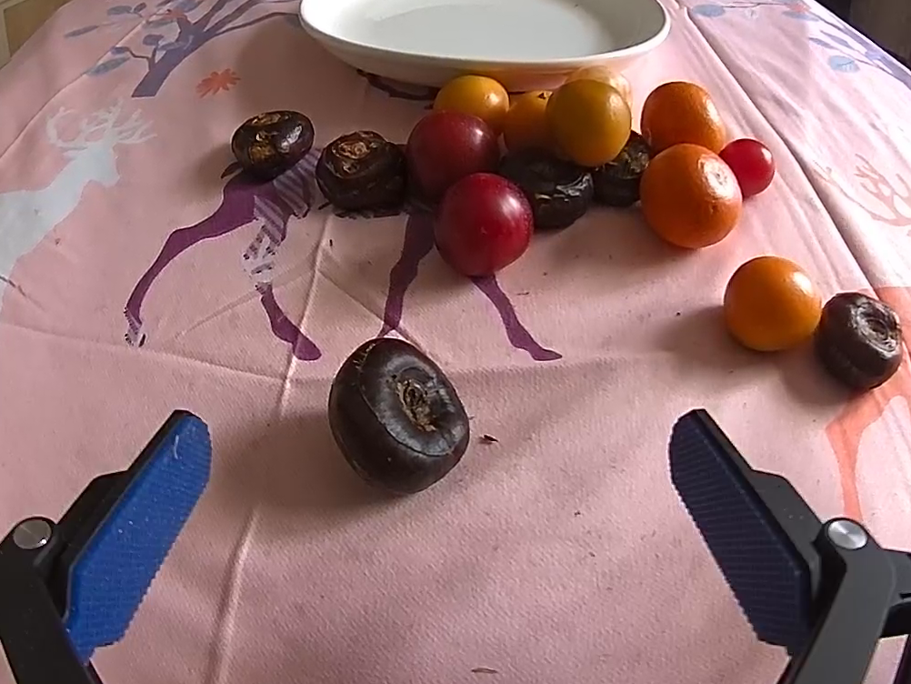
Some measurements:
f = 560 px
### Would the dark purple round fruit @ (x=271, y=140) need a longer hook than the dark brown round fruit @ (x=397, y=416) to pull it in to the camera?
Yes

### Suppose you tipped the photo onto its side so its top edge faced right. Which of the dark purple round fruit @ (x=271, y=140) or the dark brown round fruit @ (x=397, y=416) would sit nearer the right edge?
The dark purple round fruit

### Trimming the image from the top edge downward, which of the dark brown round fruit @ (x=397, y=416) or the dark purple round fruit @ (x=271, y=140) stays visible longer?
The dark brown round fruit

